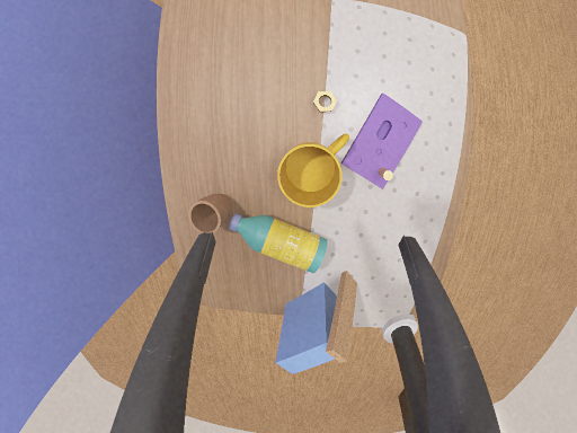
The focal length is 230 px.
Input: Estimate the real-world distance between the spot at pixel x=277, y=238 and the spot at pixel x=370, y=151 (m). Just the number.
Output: 0.204
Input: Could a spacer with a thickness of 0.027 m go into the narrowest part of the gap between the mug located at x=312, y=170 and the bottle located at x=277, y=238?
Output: Yes
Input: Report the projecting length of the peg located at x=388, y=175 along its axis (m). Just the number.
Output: 0.032
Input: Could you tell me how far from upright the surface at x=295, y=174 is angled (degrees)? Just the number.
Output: 89
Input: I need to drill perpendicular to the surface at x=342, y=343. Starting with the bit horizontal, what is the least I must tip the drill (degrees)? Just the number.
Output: 14
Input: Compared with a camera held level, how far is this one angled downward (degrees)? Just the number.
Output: 69
